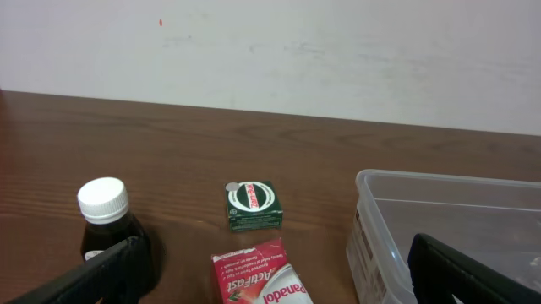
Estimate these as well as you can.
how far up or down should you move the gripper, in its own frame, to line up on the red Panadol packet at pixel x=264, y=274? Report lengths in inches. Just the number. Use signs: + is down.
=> 5.0
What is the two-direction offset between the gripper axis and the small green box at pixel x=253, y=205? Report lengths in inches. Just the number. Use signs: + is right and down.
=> (-0.9, 5.0)
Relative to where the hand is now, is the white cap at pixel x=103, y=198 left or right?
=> left
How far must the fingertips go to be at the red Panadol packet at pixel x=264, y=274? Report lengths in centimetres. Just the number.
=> 15.9
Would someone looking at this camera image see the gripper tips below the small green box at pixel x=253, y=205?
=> yes
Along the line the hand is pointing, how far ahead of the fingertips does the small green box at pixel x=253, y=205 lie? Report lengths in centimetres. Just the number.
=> 19.2
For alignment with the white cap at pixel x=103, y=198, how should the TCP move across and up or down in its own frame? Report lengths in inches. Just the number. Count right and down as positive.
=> (-4.7, 1.7)
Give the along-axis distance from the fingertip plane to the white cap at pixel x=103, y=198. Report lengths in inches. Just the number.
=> 3.5
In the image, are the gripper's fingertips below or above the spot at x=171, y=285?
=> above
